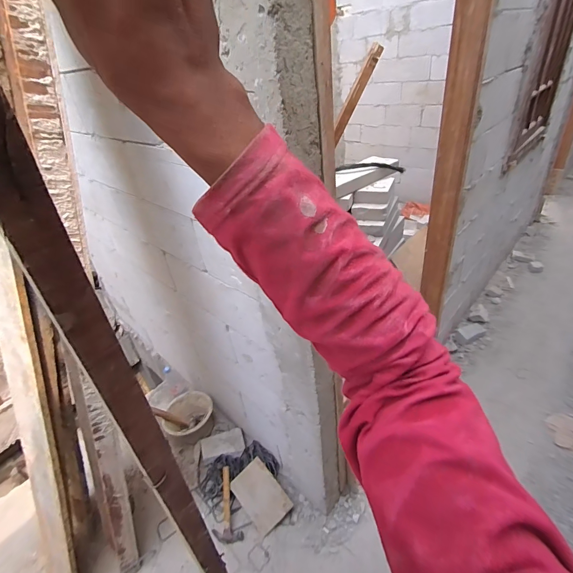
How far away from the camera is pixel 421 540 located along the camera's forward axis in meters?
0.192

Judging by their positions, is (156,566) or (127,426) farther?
(156,566)

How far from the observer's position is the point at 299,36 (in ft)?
1.695

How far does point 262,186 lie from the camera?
0.619 feet

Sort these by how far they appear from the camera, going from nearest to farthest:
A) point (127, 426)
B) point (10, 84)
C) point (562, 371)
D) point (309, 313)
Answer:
point (309, 313) < point (127, 426) < point (10, 84) < point (562, 371)

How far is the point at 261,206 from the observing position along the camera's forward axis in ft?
0.634

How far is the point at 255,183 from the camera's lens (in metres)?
0.187

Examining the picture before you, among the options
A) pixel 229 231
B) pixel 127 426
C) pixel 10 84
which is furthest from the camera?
pixel 10 84

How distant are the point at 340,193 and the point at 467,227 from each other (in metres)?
0.664

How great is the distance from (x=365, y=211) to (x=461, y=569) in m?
1.884

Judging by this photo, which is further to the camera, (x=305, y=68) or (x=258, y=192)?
(x=305, y=68)

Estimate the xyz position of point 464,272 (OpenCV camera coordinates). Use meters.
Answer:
(0.953, -0.080, 1.823)

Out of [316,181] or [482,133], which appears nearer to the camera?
[316,181]

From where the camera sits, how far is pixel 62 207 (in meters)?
0.760

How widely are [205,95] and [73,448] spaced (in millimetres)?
1510

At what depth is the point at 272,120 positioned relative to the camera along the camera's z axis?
57.4 centimetres

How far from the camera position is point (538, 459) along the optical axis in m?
1.460

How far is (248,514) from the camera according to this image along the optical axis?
1459mm

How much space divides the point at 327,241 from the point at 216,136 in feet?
0.289

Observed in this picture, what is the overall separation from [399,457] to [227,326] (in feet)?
3.486

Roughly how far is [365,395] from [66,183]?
806 mm

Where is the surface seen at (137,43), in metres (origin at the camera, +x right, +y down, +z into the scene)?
(-0.069, -0.113, 0.152)

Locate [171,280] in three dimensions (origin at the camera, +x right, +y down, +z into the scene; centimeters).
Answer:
(-47.0, -2.7, 138.9)
